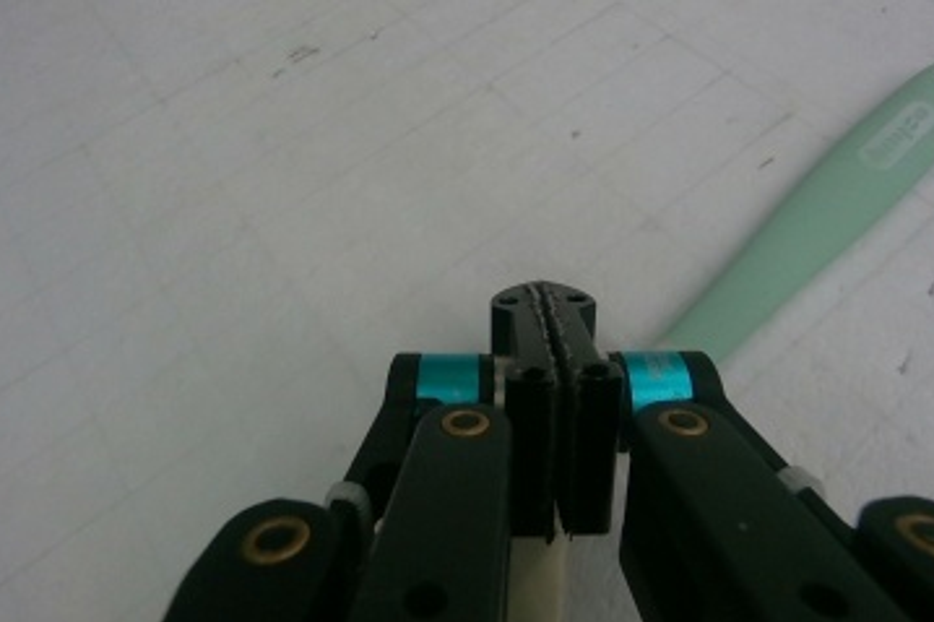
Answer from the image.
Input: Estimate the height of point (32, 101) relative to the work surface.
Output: About 0.000 meters
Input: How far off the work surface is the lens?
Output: About 0.106 meters
